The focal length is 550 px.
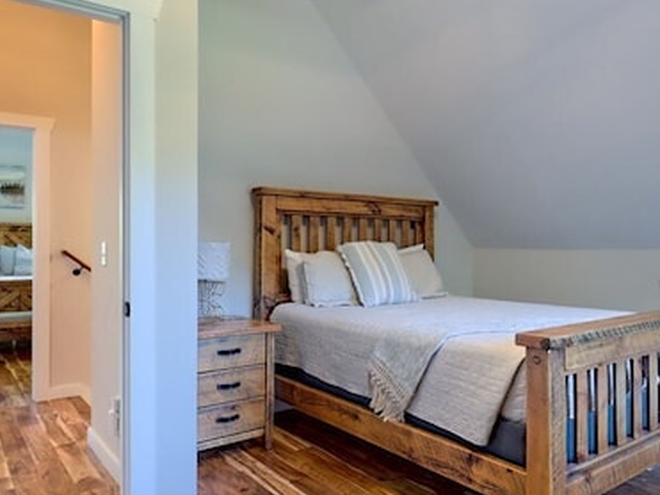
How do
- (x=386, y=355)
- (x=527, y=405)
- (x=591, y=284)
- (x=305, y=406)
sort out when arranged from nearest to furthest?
(x=527, y=405)
(x=386, y=355)
(x=305, y=406)
(x=591, y=284)

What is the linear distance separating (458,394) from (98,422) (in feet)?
6.36

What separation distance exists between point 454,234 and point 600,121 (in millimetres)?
1794

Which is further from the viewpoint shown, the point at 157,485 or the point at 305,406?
the point at 305,406

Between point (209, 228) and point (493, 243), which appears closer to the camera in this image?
point (209, 228)

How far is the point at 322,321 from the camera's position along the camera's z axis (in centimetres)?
305

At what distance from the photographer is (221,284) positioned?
340cm

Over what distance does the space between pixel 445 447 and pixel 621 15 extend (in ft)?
7.01

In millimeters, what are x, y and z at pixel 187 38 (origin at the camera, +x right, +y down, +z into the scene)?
(-535, -794, 2118)

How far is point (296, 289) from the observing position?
354 centimetres

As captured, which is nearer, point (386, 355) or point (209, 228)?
point (386, 355)

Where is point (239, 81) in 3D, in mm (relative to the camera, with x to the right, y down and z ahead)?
(-562, -1045, 3490)

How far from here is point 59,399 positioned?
399cm

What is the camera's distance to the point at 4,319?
17.8ft

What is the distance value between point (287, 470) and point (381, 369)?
28.2 inches

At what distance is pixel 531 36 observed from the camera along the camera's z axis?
290 centimetres

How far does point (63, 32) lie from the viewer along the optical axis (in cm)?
407

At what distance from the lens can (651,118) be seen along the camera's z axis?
286 centimetres

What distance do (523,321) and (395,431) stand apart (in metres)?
0.83

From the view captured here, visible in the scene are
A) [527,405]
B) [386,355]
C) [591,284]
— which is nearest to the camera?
[527,405]

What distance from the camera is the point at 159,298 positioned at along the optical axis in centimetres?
206

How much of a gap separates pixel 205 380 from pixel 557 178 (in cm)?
253

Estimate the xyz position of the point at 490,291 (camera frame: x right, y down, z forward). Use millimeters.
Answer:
(1372, 370, 4668)
